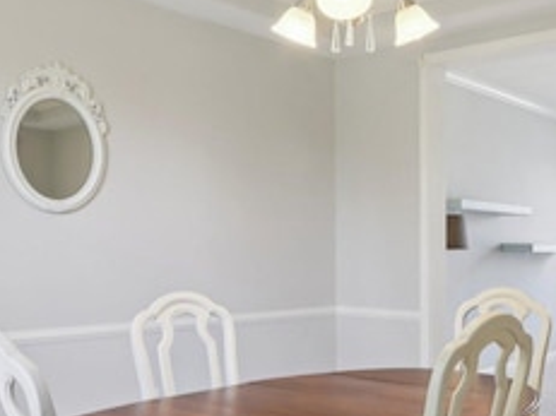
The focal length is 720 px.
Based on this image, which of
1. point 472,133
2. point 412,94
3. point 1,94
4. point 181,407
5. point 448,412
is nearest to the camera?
point 448,412

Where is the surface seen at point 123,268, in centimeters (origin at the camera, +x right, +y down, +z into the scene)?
(-74, 31, 374)

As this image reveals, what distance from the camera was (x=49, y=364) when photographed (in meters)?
3.46

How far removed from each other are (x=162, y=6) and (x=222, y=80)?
1.63ft

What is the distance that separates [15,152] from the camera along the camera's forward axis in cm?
339

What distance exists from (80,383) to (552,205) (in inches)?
203

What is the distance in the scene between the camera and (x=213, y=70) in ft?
13.6

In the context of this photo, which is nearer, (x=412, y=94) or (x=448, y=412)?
(x=448, y=412)

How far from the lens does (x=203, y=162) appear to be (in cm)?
408

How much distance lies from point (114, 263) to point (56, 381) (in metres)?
0.62

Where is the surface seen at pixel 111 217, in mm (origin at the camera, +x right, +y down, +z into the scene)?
(-780, 63, 3713)

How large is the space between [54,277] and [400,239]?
194cm

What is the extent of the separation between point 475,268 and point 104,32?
3623 mm

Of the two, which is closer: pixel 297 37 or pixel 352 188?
pixel 297 37

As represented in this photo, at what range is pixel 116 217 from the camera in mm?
3731

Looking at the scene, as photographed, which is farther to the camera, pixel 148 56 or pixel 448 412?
pixel 148 56

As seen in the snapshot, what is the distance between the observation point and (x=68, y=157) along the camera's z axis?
3582mm

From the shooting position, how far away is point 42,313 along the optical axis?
136 inches

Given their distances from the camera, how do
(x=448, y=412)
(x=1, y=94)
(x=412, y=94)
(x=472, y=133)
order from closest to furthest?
(x=448, y=412)
(x=1, y=94)
(x=412, y=94)
(x=472, y=133)

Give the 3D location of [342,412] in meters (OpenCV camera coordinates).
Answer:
(0.19, 0.58, 1.97)

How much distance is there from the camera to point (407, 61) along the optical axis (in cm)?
431

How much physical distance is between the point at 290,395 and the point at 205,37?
2442 mm

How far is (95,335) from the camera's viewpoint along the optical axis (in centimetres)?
362
